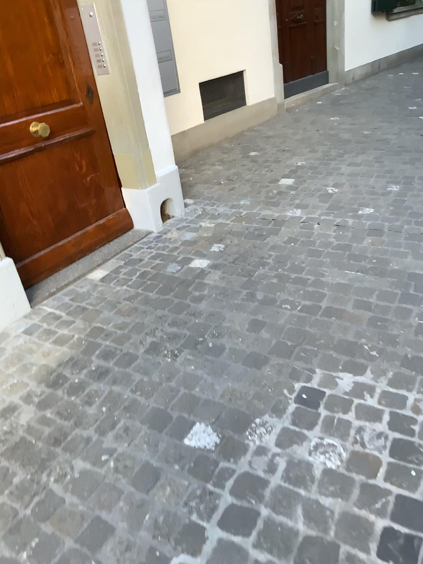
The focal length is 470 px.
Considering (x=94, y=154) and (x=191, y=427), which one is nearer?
(x=191, y=427)

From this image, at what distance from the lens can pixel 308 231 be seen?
9.51ft

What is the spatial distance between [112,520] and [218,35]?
4383 mm

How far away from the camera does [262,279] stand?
8.10 feet

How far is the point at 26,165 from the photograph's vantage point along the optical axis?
254 cm

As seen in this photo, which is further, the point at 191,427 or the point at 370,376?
the point at 370,376

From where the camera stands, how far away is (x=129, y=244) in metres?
3.06

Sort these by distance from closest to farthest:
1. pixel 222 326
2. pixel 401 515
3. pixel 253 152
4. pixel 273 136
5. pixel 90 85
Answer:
pixel 401 515 < pixel 222 326 < pixel 90 85 < pixel 253 152 < pixel 273 136

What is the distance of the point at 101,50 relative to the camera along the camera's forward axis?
2678mm

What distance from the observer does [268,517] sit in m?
1.32

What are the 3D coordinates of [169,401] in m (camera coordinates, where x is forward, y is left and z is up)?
(1.78, 0.16, -0.48)

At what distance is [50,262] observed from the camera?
9.04 ft

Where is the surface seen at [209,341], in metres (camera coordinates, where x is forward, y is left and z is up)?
(2.08, 0.01, -0.29)

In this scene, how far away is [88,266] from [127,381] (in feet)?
3.71

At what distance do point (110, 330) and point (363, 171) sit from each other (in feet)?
8.12

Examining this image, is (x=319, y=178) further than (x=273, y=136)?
No

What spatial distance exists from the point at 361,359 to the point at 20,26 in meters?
2.30

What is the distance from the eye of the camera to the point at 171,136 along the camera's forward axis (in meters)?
4.47

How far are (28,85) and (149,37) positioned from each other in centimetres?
89

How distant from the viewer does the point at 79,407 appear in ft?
5.94

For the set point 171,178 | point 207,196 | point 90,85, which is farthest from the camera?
point 207,196

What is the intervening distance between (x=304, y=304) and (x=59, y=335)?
118 centimetres

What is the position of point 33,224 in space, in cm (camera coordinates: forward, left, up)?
(263, 99, 29)
